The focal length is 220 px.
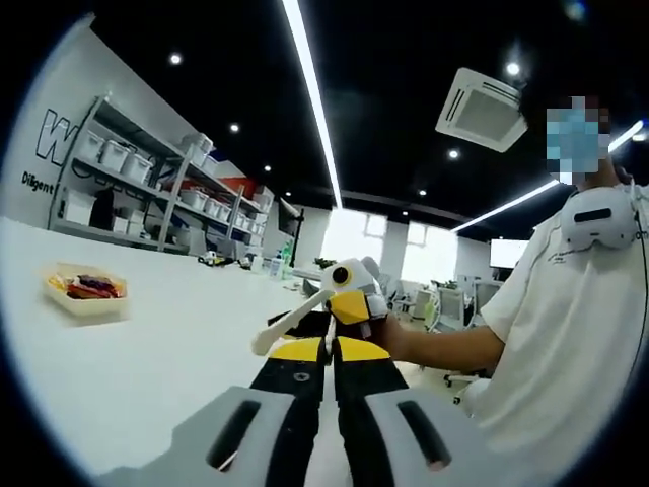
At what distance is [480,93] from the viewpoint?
1.12 metres

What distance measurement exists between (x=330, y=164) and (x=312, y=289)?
293.7cm

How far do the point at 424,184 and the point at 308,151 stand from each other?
237.3cm

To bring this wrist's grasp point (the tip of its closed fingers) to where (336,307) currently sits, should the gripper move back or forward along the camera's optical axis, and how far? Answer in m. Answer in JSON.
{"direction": "forward", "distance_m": 0.029}

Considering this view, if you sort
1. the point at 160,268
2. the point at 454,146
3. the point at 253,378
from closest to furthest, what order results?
the point at 253,378 → the point at 160,268 → the point at 454,146

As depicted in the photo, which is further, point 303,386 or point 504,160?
point 504,160

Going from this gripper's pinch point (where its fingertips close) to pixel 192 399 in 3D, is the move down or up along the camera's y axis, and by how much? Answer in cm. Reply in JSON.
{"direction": "down", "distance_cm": 10.7}

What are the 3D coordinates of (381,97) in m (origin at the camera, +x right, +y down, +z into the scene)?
(0.634, -1.751, 2.102)

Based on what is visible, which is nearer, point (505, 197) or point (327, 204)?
point (505, 197)

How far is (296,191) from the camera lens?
573.5 centimetres

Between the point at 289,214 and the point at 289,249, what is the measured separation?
2.690 feet

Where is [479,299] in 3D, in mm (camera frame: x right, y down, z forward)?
(1268, 480, 1443)

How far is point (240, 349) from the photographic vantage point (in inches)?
11.68

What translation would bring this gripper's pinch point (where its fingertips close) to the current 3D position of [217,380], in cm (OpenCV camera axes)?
(-13.1, 11.4, 6.6)

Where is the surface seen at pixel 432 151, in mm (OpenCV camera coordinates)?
(1618, -1431, 2864)

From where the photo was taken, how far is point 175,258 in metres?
1.05

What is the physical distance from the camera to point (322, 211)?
19.287 ft

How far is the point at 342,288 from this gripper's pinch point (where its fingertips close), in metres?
0.16

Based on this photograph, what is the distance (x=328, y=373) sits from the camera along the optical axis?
0.934 ft

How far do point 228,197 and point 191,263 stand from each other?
2990 millimetres

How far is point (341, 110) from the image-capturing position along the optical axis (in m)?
2.50

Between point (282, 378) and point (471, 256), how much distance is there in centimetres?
649.5

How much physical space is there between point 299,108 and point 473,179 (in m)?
3.18

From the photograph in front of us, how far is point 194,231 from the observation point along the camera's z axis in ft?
7.67

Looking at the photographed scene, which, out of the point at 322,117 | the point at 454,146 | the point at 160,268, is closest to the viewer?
the point at 160,268

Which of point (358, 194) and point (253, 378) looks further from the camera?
point (358, 194)

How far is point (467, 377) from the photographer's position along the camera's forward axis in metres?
1.40
